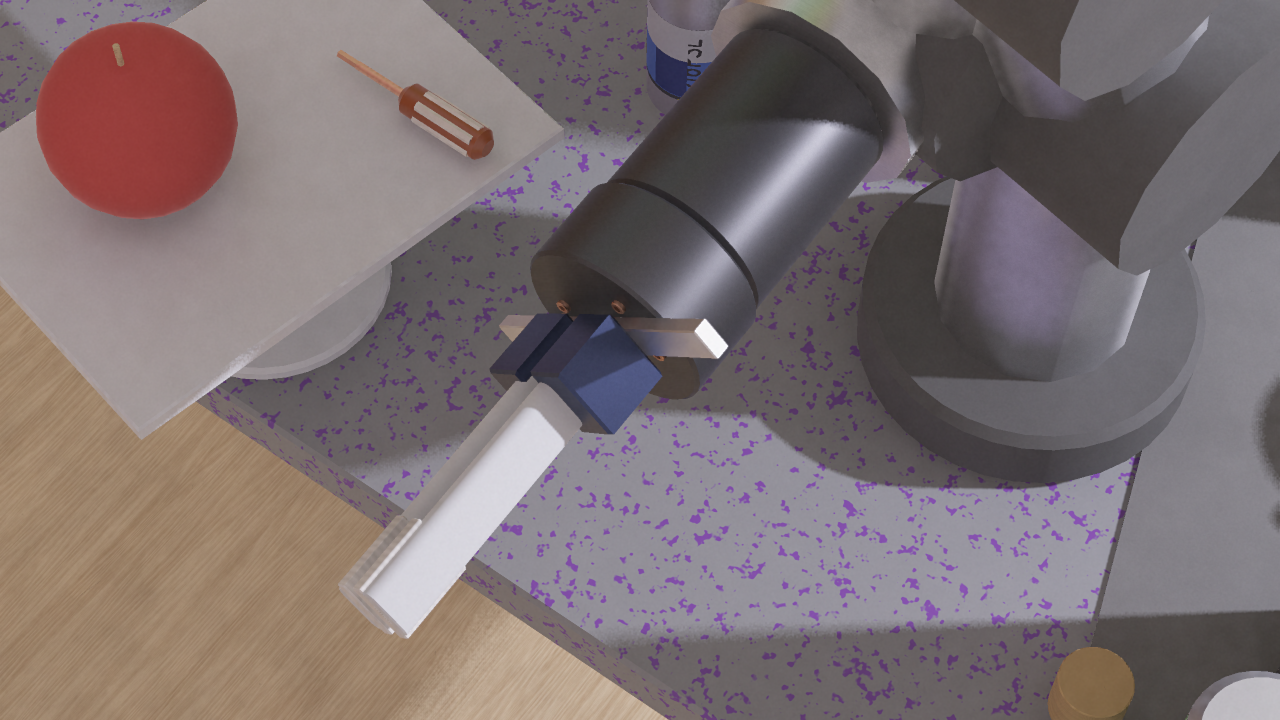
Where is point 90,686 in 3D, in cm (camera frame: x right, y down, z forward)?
(-43.5, 25.8, 185.7)

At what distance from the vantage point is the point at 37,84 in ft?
3.46

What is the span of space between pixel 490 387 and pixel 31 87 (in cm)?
26.2

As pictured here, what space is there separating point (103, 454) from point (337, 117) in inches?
43.12

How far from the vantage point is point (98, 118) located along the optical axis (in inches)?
33.71

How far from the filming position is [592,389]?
28.50 inches

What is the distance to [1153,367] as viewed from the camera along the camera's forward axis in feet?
3.08

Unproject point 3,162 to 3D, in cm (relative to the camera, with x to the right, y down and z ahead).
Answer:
(-25.0, -7.8, 92.4)

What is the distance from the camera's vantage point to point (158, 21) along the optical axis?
1.07 meters

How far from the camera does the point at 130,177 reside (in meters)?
0.86

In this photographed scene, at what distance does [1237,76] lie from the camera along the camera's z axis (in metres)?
0.75

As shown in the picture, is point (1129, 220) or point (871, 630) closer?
point (1129, 220)

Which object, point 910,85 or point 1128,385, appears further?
point 1128,385

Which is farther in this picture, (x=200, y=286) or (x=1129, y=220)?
(x=200, y=286)

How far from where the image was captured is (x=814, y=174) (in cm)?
75.6

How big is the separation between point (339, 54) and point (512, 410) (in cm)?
25.9

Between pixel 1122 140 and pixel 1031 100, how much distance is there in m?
0.03
